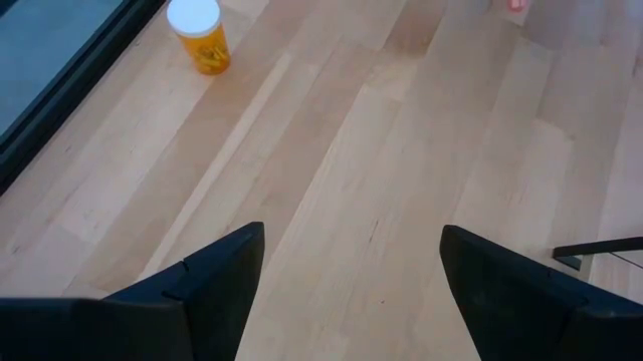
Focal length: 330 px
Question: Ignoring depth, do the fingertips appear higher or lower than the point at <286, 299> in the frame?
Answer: The fingertips are higher in the frame.

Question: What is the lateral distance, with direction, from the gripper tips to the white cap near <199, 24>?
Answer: Roughly 12.1 centimetres left for the white cap near <199, 24>.

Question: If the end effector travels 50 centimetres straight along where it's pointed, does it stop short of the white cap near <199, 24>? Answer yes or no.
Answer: no

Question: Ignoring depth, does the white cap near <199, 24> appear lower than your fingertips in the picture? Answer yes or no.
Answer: No.

